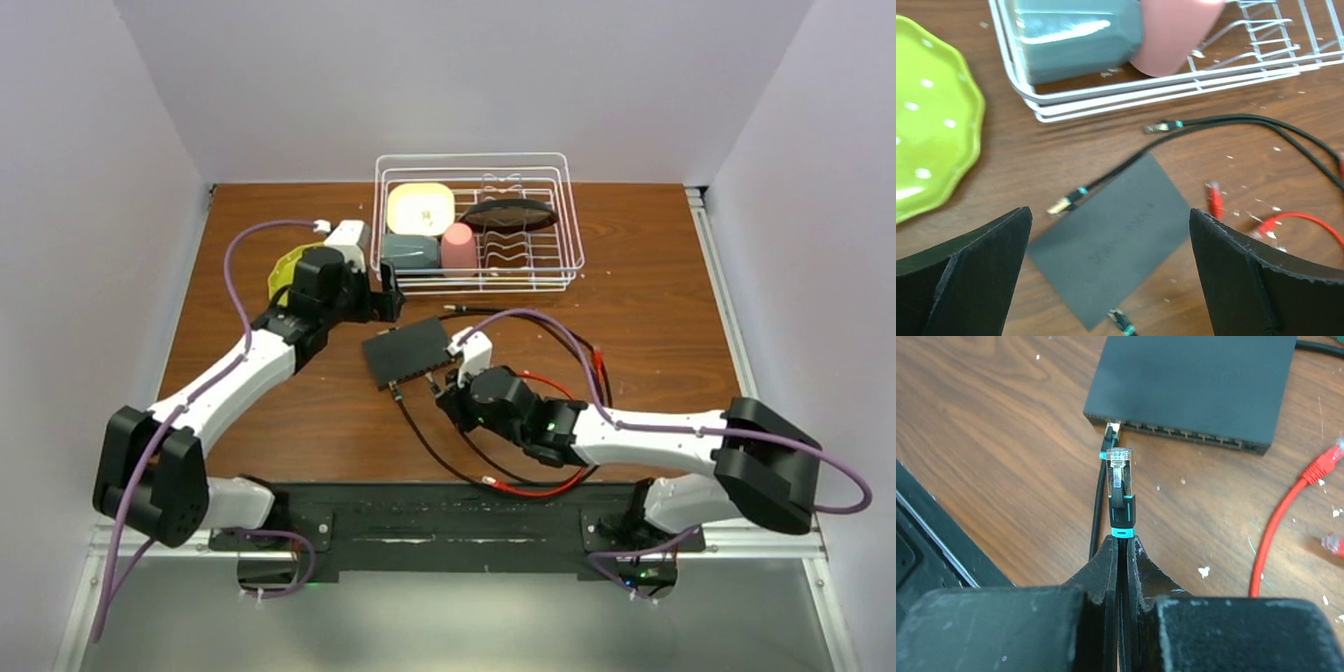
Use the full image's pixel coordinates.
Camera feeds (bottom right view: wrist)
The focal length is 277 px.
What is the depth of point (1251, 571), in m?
0.213
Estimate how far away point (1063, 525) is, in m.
0.258
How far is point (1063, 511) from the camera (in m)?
0.261
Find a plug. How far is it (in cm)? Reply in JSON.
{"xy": [1120, 480], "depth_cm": 12.4}
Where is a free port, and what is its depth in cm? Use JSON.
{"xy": [1190, 434], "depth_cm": 22.4}
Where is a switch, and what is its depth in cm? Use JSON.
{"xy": [1196, 385], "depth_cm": 22.4}
